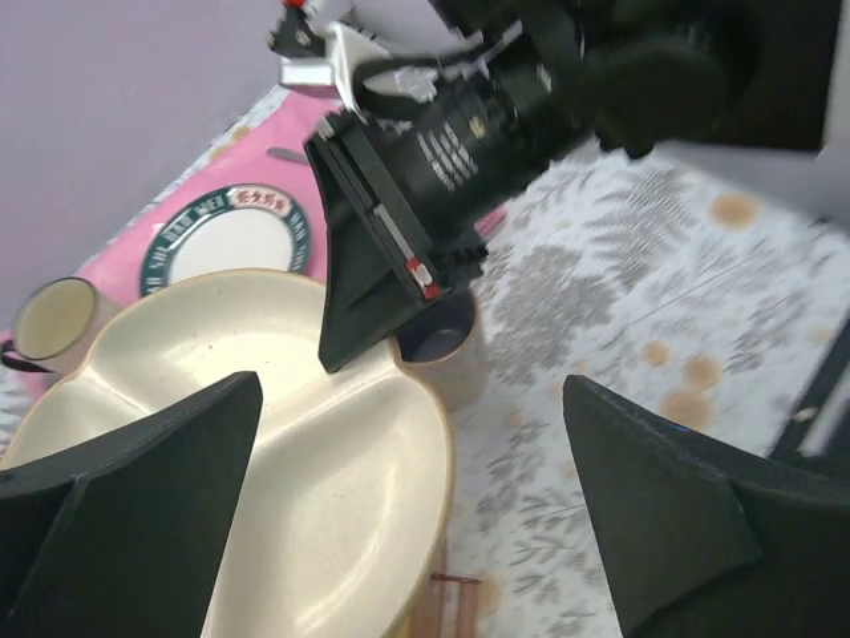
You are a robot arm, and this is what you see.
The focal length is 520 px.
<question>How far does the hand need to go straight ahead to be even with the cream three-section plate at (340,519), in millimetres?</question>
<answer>5</answer>
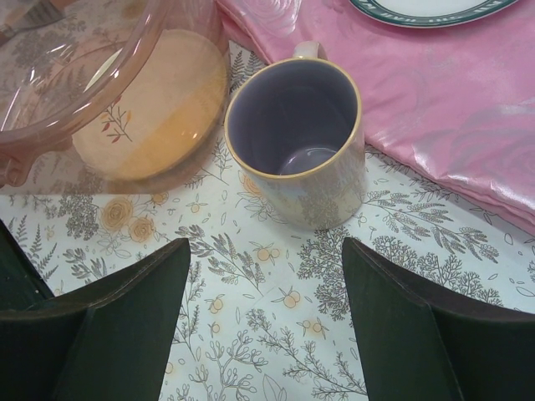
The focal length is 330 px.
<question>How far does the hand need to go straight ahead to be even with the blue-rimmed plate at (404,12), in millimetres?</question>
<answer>278</answer>
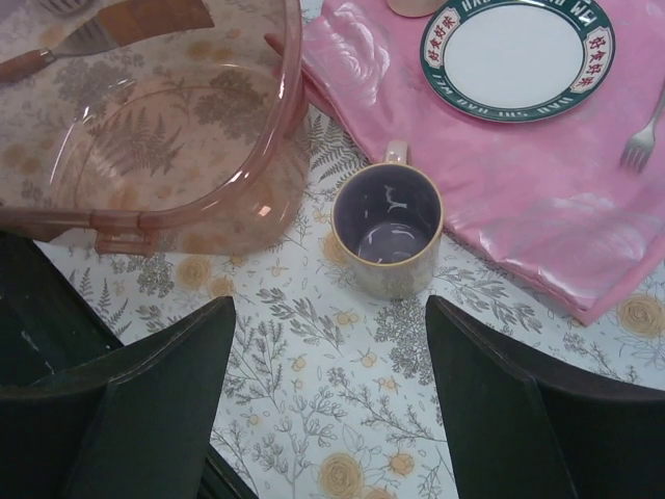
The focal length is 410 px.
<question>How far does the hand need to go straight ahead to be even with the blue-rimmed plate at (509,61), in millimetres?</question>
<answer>377</answer>
